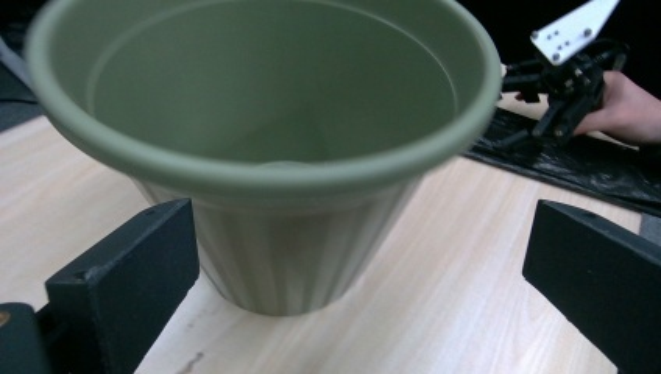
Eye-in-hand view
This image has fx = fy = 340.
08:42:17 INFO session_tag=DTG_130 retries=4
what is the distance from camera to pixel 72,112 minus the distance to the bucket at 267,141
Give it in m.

-0.196

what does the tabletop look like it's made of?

it looks like light wood or a wood-look laminate.

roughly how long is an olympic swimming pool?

an olympic pool is 50 metres long.

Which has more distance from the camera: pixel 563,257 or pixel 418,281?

pixel 418,281

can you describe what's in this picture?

a big green pot, open at the top and seemingly empty, sits on a pale table between two dark gripper fingers. in the back right, someone's hand is by a black device with a white plate on it, next to some shiny black sheeting.

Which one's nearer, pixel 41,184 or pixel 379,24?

pixel 379,24

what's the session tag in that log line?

DTG_130

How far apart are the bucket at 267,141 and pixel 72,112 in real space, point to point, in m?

0.200

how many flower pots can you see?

just one

